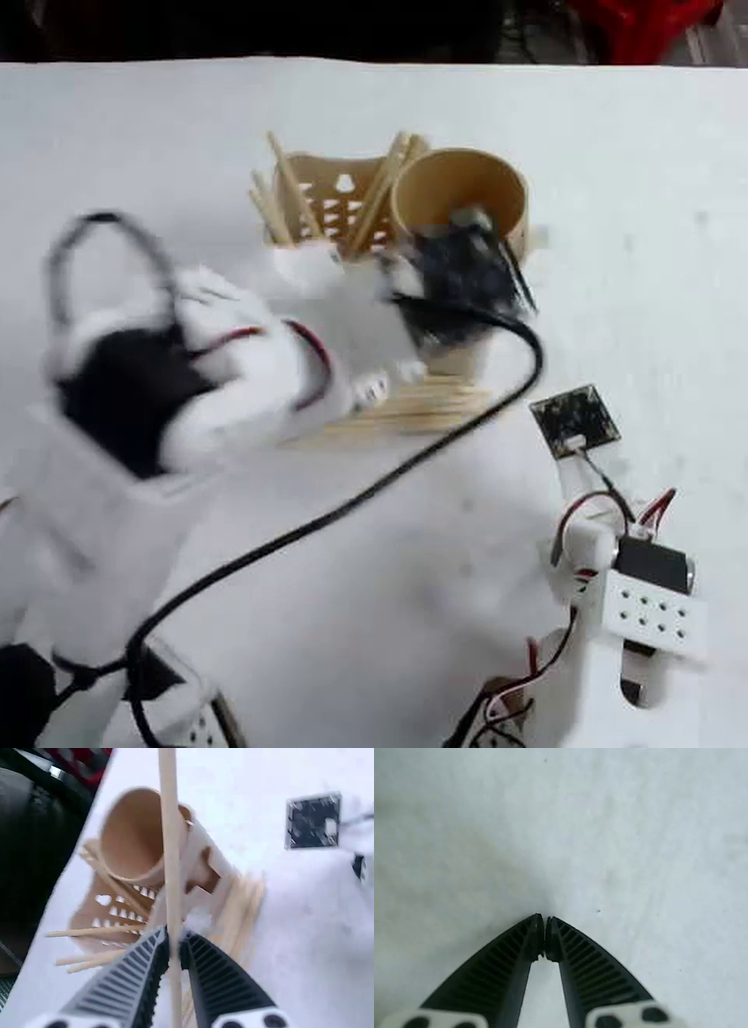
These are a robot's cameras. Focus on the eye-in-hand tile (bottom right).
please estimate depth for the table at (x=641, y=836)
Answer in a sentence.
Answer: The z-distance from the camera to the table at (x=641, y=836) is 0.134 meters.
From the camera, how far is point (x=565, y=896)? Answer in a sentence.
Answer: The camera's distance to point (x=565, y=896) comes out to 0.134 meters.
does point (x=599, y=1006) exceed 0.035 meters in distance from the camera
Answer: yes
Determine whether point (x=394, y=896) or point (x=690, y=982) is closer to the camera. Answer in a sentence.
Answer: In the depth comparison of point (x=394, y=896) and point (x=690, y=982), the closer one is point (x=394, y=896).
